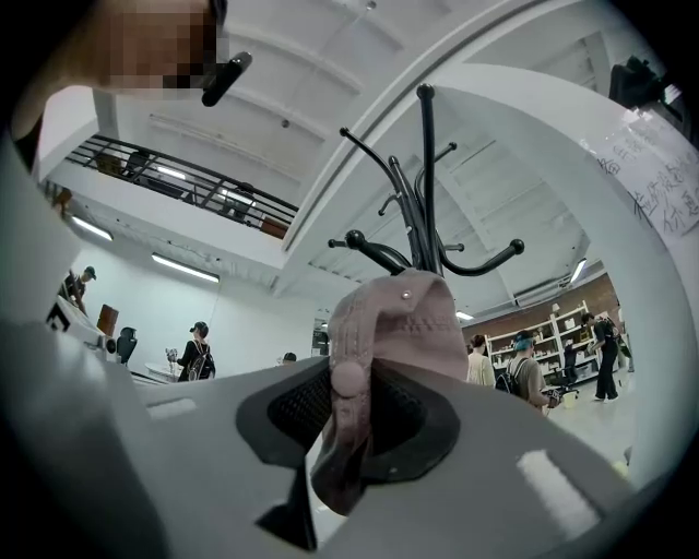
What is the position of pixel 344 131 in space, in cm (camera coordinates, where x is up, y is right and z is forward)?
(33.0, -1.7, 30.0)

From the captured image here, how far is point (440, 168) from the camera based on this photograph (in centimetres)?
101.0

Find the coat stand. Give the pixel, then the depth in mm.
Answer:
(426, 186), 195 mm

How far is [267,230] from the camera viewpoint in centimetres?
241.4

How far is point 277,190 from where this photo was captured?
4281 mm

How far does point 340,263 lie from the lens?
97.52 inches

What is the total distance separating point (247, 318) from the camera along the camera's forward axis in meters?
2.690

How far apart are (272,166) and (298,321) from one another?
14.071 ft

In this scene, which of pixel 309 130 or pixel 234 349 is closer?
pixel 234 349

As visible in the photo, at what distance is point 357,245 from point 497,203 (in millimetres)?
2023

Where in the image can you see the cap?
(398, 328)

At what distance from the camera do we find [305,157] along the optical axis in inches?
148.83

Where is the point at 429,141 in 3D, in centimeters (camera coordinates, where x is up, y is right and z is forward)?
(16.9, 9.6, 15.8)

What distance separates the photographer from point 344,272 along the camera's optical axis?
2684 mm

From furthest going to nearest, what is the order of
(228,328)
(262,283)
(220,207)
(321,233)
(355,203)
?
(262,283) → (228,328) → (220,207) → (321,233) → (355,203)

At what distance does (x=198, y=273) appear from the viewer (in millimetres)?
2052

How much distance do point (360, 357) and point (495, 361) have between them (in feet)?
16.735

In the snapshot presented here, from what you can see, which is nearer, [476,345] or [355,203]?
[355,203]

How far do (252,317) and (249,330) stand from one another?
0.249 metres
